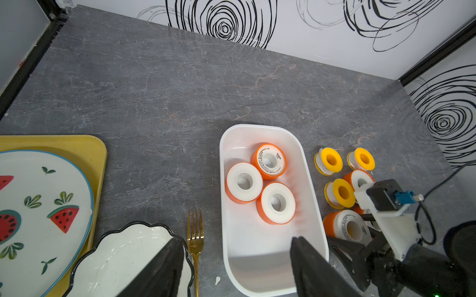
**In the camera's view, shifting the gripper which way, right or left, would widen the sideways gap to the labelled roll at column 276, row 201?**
Left.

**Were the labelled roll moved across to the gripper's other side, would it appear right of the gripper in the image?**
No.

